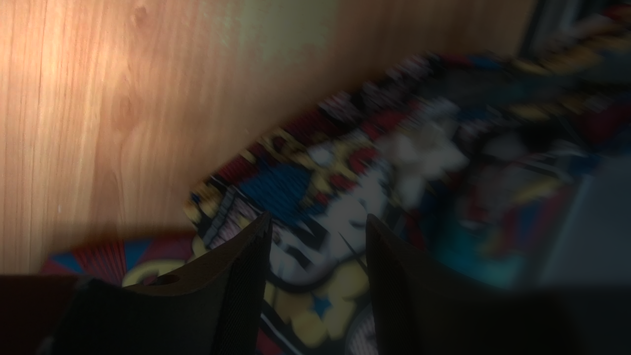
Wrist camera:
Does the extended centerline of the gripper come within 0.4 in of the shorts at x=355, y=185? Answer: no
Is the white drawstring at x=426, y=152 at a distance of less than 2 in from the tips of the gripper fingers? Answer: no
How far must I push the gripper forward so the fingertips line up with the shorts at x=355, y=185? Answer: Along the tool axis, the shorts at x=355, y=185 sits beyond the tool tip by 1.3 in.
